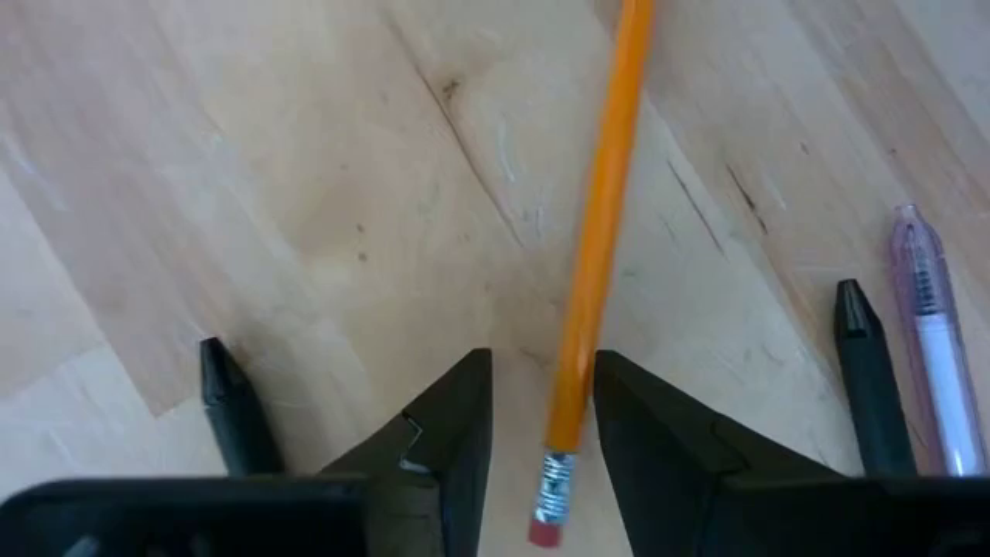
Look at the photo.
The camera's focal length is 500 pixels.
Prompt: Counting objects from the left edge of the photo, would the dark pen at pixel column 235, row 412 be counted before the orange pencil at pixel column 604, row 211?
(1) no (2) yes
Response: 2

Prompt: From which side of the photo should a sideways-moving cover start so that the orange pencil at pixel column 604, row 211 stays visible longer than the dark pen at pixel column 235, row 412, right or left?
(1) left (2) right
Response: 1

